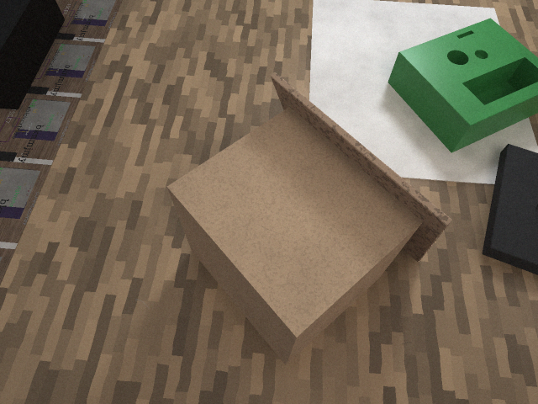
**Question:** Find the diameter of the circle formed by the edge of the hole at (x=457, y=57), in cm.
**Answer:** 2.0

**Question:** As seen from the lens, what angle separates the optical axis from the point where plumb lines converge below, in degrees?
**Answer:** 30

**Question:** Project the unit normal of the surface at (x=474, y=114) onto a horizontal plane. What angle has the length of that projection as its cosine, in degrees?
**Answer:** 90

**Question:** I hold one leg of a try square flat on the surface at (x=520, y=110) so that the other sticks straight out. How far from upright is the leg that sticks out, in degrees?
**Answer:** 90

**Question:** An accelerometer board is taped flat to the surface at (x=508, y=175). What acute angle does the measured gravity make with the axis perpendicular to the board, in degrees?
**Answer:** 0

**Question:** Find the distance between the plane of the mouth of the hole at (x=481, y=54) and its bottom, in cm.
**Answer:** 0.5

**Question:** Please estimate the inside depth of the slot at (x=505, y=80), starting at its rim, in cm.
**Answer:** 3.2

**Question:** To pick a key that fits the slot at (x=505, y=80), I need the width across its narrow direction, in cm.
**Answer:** 3.0

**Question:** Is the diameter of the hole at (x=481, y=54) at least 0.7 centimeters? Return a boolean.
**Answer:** True

